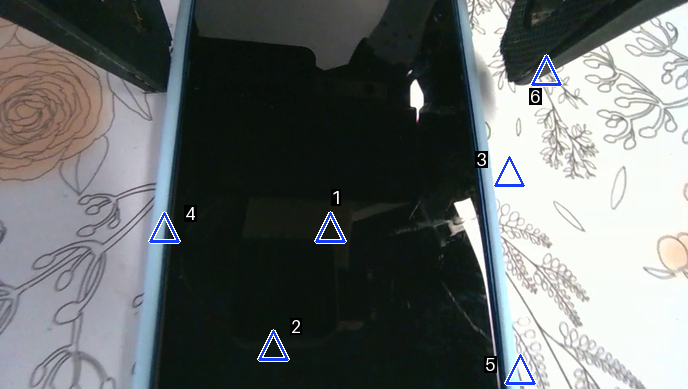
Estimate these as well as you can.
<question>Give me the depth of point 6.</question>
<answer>8.2 cm.</answer>
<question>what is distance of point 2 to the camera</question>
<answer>7.6 cm.</answer>
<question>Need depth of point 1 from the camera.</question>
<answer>8.4 cm.</answer>
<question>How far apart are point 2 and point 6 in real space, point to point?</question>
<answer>9.0 cm.</answer>
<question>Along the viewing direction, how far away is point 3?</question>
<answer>9.6 cm.</answer>
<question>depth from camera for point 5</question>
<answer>8.2 cm.</answer>
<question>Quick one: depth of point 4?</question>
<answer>8.0 cm.</answer>
